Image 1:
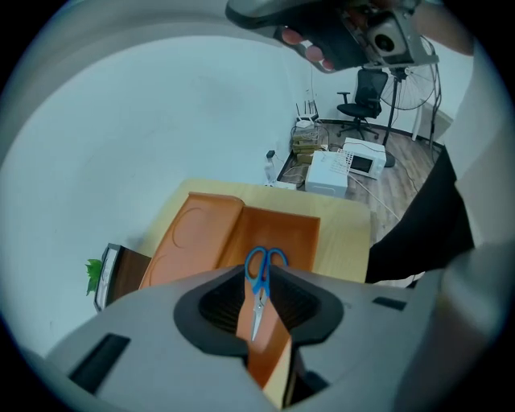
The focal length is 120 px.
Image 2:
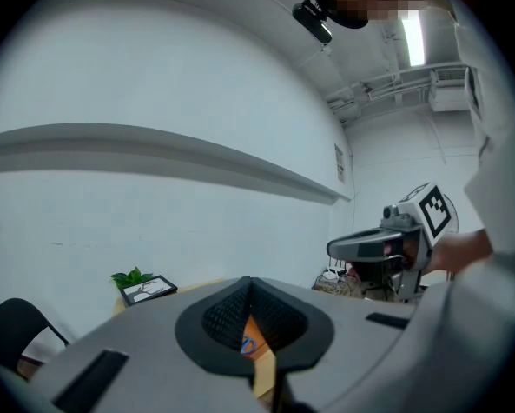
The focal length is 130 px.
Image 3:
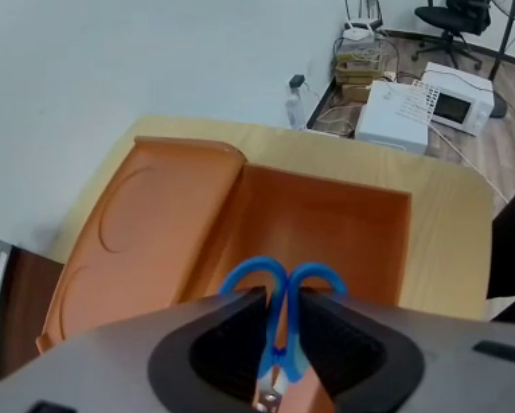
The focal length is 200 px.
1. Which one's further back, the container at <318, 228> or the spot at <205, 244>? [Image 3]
The container at <318, 228>.
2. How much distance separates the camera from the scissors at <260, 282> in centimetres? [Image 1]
About 18 cm.
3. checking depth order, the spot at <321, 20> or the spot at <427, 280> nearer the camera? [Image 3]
The spot at <427, 280>.
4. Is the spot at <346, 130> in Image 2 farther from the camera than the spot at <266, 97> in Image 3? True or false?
True.
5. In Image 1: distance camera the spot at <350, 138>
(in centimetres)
About 107 cm.
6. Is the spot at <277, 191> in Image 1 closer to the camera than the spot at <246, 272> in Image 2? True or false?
True.
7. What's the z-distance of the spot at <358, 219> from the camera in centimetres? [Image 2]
About 226 cm.
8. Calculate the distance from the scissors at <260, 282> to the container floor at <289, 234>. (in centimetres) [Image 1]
About 10 cm.
